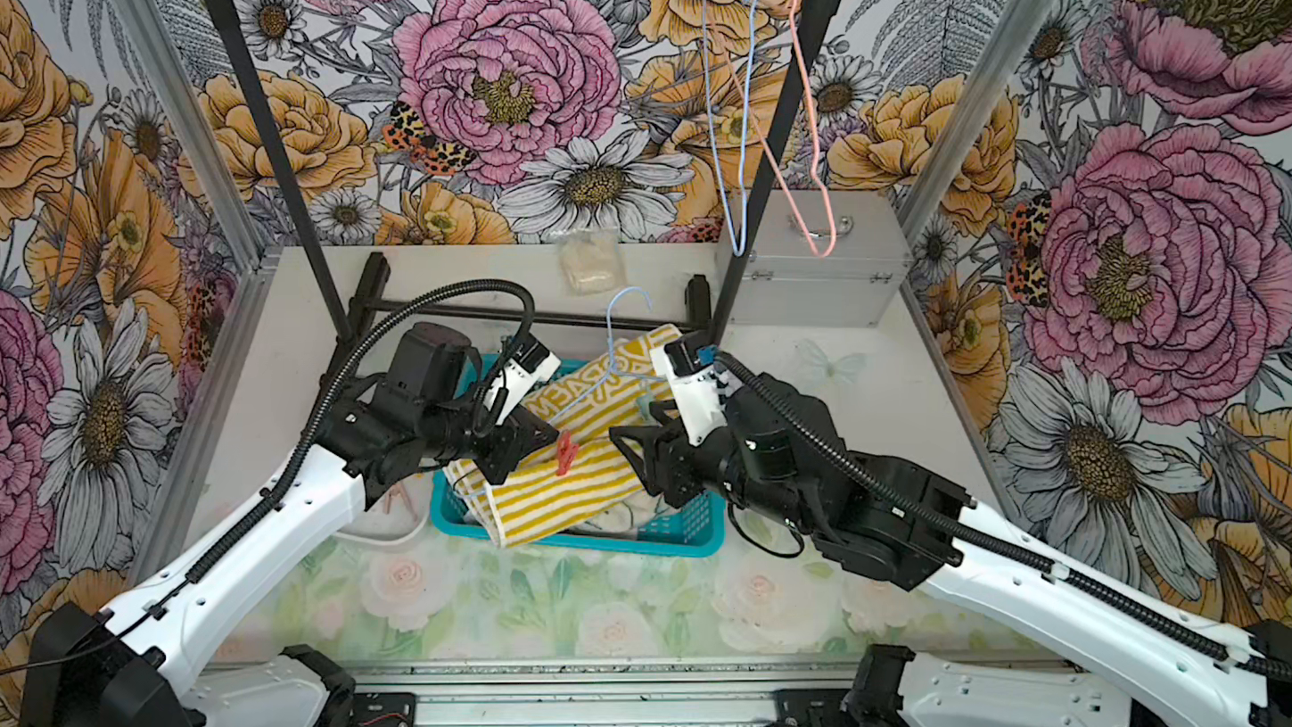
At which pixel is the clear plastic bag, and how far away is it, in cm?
(592, 260), 119.6 cm
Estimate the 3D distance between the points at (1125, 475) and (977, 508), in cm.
49.0
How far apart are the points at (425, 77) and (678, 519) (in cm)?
72.8
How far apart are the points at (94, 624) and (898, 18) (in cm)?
111.7
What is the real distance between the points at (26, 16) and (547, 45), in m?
0.62
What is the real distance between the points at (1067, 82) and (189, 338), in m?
1.30
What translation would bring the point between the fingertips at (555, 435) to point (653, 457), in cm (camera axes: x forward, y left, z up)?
-16.5, -8.4, 1.1
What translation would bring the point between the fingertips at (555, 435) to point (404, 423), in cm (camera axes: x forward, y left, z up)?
-15.8, 13.5, 4.0
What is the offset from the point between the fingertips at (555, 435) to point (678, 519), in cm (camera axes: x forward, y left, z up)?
14.4, -16.5, -13.8
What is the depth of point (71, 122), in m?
0.81
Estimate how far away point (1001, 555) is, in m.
0.45
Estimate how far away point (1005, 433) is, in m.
0.99
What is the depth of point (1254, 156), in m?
0.65
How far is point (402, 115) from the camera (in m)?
1.07
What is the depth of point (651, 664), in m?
0.82
